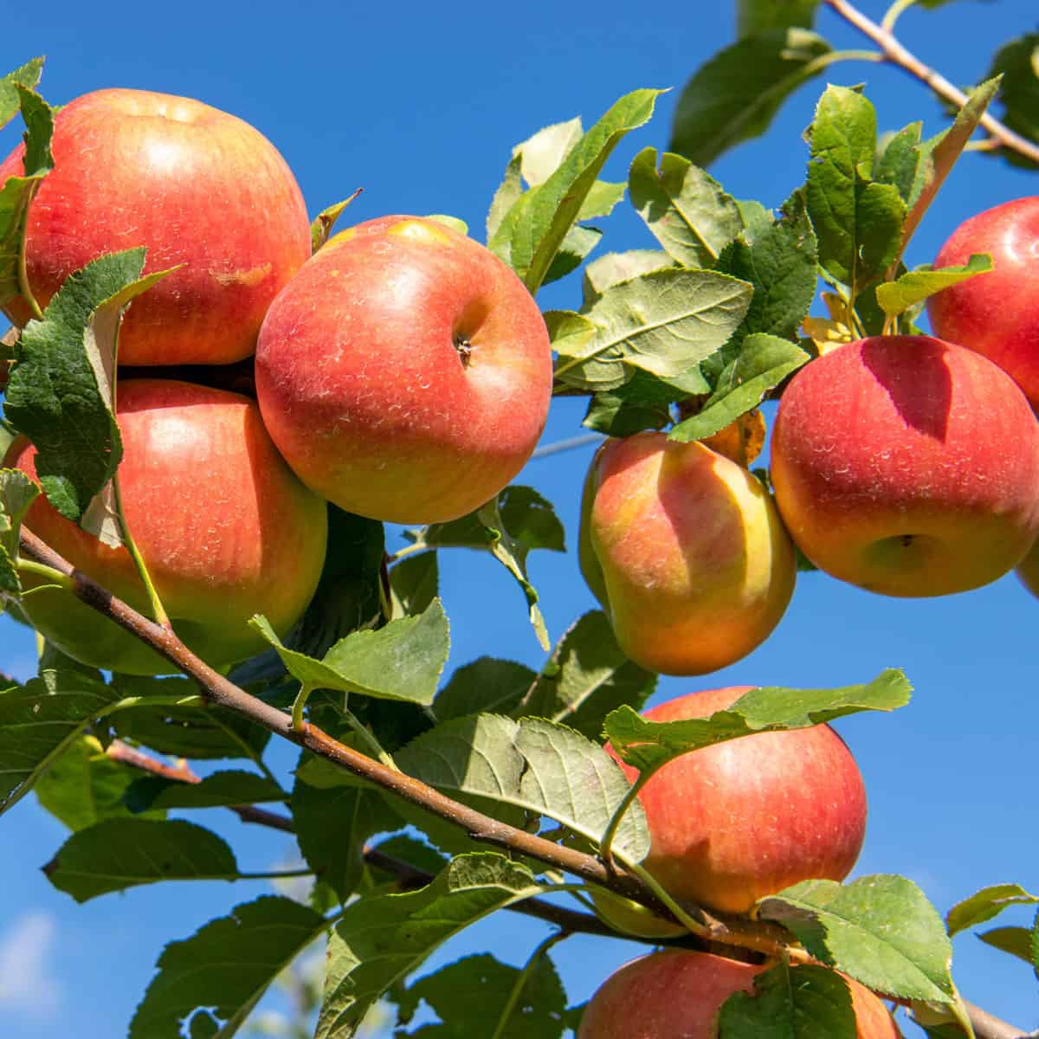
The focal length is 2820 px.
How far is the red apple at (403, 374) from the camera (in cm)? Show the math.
Edges: (419, 223), (419, 525)
Real size ~ 7.8 cm
Size in pixels = 525 - 223 = 302 px
Distance = focal length * real size / size in pixels = 2820 * 7.8 / 302 = 72.8 cm
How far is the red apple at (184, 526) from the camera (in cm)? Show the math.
Edges: (24, 526), (328, 526)
Real size ~ 7.8 cm
Size in pixels = 328 - 24 = 304 px
Distance = focal length * real size / size in pixels = 2820 * 7.8 / 304 = 72.4 cm
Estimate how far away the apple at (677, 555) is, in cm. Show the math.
Edges: (689, 442), (689, 677)
Real size ~ 6.6 cm
Size in pixels = 677 - 442 = 235 px
Distance = focal length * real size / size in pixels = 2820 * 6.6 / 235 = 79.2 cm
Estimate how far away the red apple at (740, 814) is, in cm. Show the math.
Edges: (638, 799), (867, 799)
Real size ~ 6.3 cm
Size in pixels = 867 - 638 = 229 px
Distance = focal length * real size / size in pixels = 2820 * 6.3 / 229 = 77.6 cm
